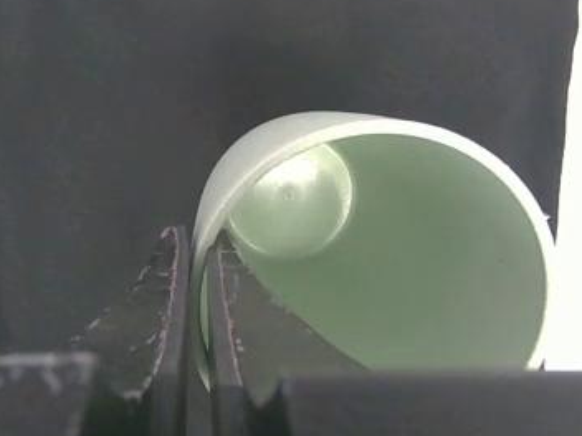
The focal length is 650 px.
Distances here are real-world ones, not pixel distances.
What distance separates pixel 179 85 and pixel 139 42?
0.073 feet

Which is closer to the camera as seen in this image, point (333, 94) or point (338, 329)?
point (338, 329)

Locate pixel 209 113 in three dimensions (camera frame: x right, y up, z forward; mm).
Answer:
(-32, 40, 244)

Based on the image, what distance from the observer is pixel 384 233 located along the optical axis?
19.8 cm

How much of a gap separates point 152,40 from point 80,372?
21.7 centimetres

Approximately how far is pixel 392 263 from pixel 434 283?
1.8cm

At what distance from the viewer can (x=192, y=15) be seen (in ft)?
0.776

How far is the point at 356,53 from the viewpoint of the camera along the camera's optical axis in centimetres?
24.6

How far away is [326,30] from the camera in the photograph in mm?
243

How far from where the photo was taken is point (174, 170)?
24.8 centimetres

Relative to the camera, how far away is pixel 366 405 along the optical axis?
0.110 feet

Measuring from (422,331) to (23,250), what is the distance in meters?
0.158

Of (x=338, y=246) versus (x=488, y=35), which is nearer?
(x=338, y=246)

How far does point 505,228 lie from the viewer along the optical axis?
0.490 feet

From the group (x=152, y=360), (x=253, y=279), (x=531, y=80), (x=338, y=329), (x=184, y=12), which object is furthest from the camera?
(x=531, y=80)

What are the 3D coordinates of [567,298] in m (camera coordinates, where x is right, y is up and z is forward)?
(0.110, -0.031, 0.278)

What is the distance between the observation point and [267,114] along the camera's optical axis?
24.7cm

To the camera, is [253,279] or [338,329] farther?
[338,329]

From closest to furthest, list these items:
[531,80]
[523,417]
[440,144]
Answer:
1. [523,417]
2. [440,144]
3. [531,80]

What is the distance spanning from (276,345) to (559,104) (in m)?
0.213

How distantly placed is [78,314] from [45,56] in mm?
103

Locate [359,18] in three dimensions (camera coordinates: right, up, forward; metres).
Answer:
(0.026, 0.075, 0.244)

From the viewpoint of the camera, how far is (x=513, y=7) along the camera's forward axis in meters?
0.250
